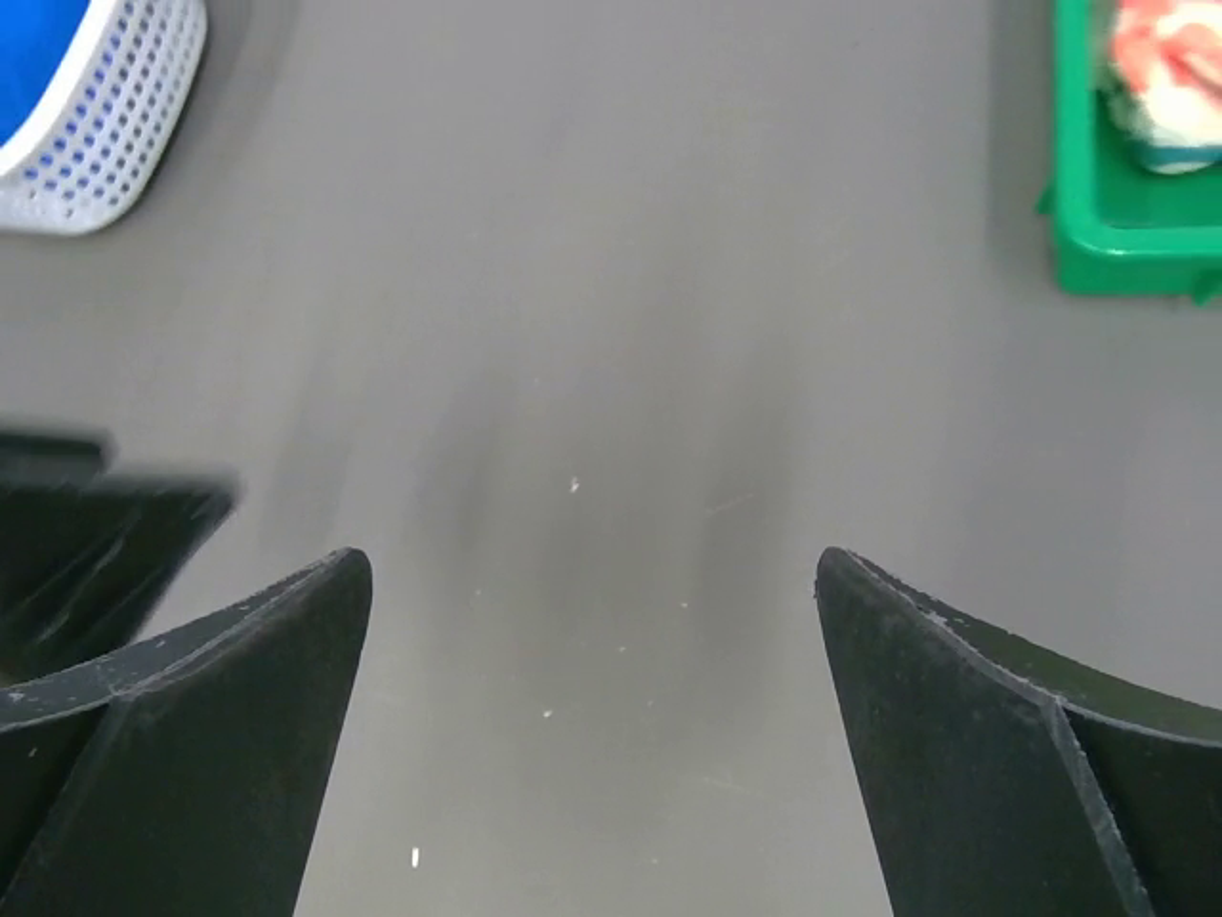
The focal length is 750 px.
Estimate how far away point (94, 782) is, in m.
0.07
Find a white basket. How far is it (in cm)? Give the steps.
Location: (79, 163)
Edge pixels: (50, 84), (162, 149)
Apparent size = sqrt((162 - 50)^2 + (149 - 84)^2) = 129 px
Physical size ≈ 7.3 cm
Depth = focal length * physical size / apparent size = 750 * 7.3 / 129 = 42.4 cm
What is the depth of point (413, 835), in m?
0.34
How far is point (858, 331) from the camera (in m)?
0.34
